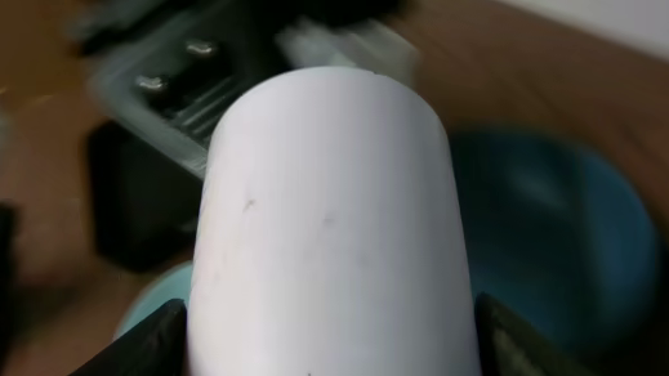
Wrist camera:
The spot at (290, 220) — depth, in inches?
3.3 in

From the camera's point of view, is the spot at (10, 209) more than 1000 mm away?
no

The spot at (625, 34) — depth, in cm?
46.1 cm

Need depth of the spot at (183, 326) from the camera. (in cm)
9.2 cm

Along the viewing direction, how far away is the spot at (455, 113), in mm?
465 mm

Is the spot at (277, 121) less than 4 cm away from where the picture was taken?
no

